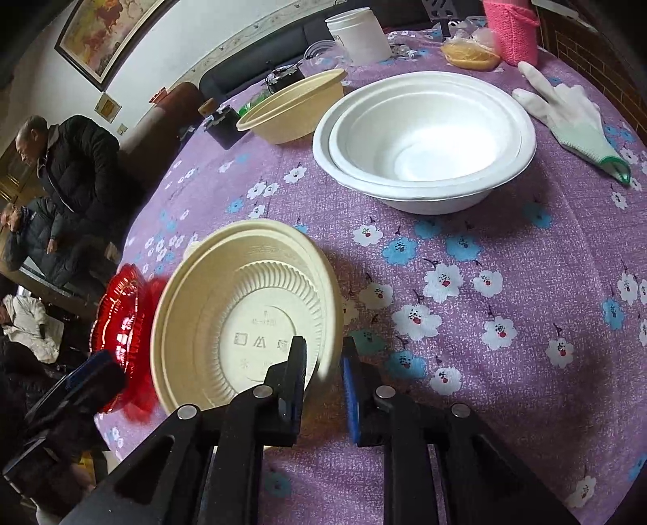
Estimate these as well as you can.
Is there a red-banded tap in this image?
no
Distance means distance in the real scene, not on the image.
how far between the point at (334,240) and the point at (481,179)
Answer in a sentence.
I'd say 0.112 metres.
Is the point at (237,311) less than 0.23 metres away from where the picture was taken?
yes
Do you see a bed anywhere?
no
